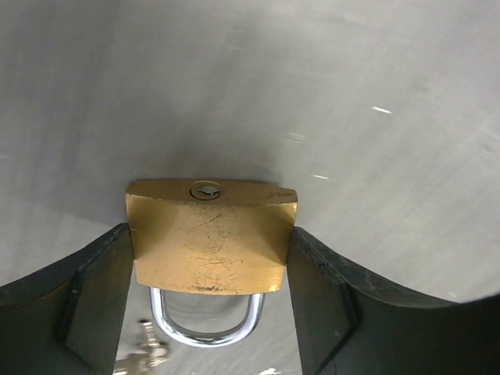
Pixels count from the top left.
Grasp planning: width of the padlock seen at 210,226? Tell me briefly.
The width of the padlock seen at 210,226 is 6.1 centimetres.
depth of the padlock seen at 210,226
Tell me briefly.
The distance from the camera to the padlock seen at 210,226 is 12.5 centimetres.
